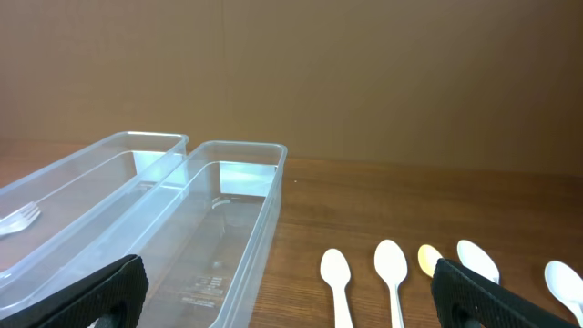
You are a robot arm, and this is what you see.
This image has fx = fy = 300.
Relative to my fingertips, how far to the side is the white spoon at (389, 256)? 4.6 inches right, more or less.
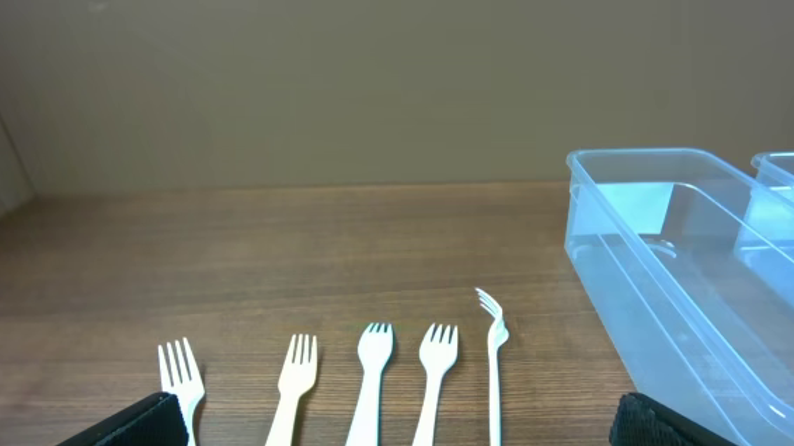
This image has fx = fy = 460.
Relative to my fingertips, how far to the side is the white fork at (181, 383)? 6.3 inches left, more or less.
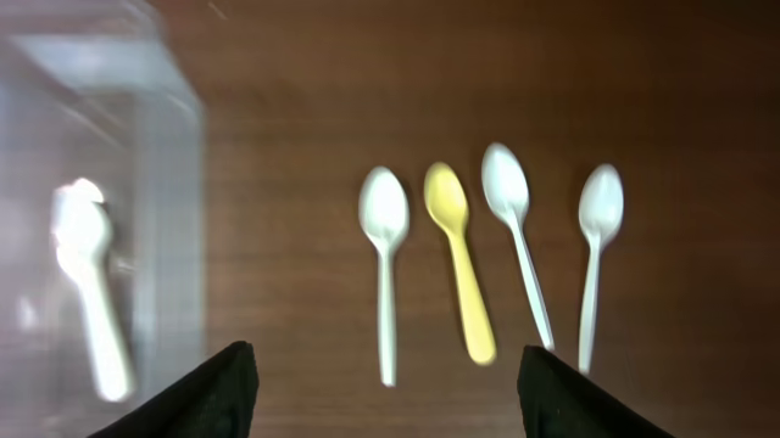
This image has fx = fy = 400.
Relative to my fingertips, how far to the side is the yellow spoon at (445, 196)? 1.8 inches right, more or less.
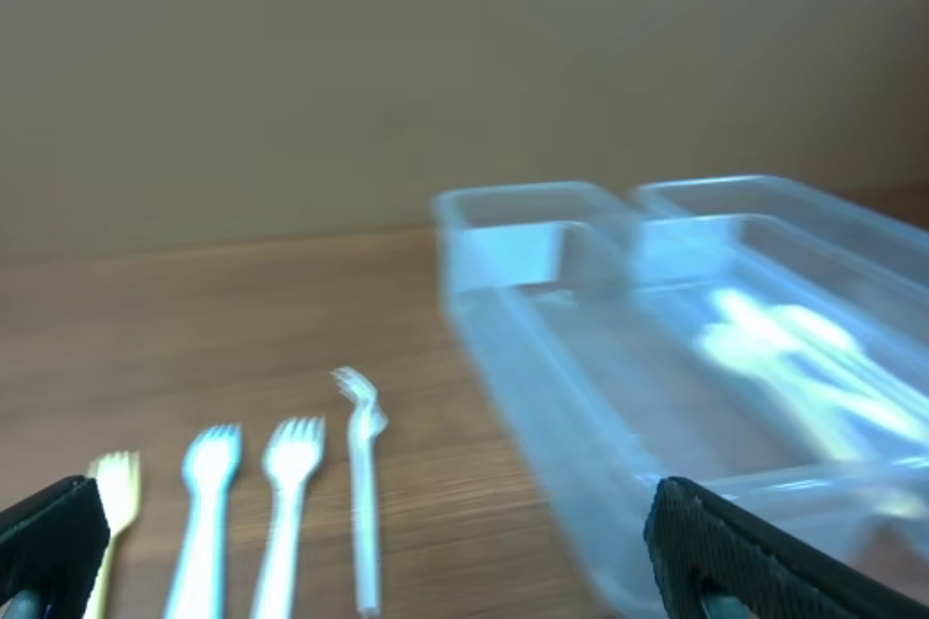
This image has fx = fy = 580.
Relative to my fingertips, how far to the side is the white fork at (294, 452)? 2.0 inches left, more or less.
